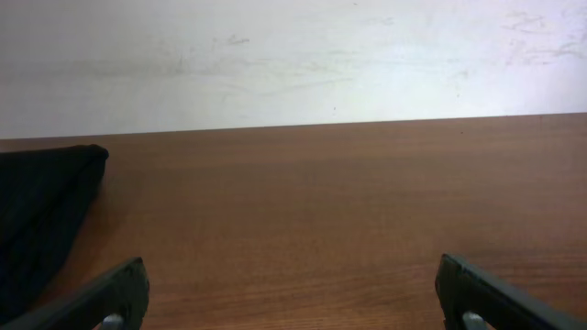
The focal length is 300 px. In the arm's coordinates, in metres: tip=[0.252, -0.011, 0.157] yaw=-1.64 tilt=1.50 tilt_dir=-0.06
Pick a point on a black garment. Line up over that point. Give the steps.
Black garment: at (49, 178)
Spot straight below the gripper: below the image
Gap right in the image ≈ -0.273 m
Gap up in the image ≈ 0.208 m
Image right, in the arm's axes = (cos(yaw), sin(yaw)) = (cos(-1.64), sin(-1.64)) = (-0.069, -0.998)
Image up, in the arm's axes = (-sin(yaw), cos(yaw)) = (0.998, -0.069)
Move = gap right · image right + gap up · image up = -0.273 · (-0.069, -0.998) + 0.208 · (0.998, -0.069) = (0.226, 0.258) m
New position = tip + move = (0.252, -0.011) + (0.226, 0.258) = (0.478, 0.247) m
Length of the move = √(0.226² + 0.258²) = 0.343 m
Lined up to begin with (within 0.02 m)? 0.343 ≥ 0.02, so no
